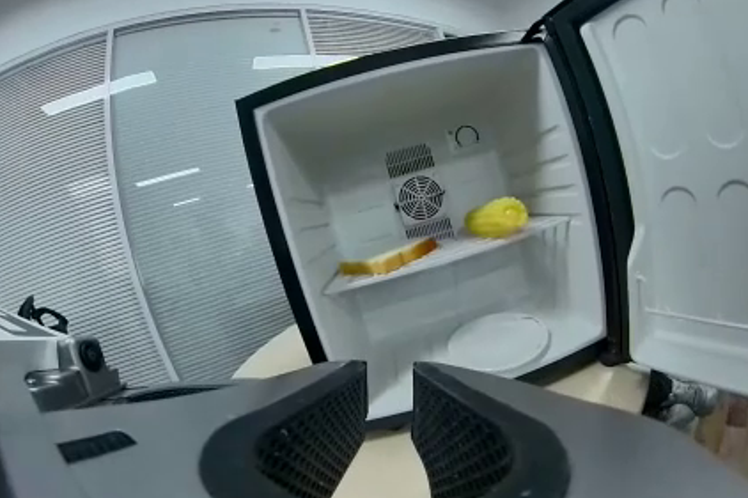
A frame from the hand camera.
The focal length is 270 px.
Q1. How wide is the round fan grille at (419, 199) from the gripper's point of view? I need it in meters. No need to be exact.
A1. 0.08 m.

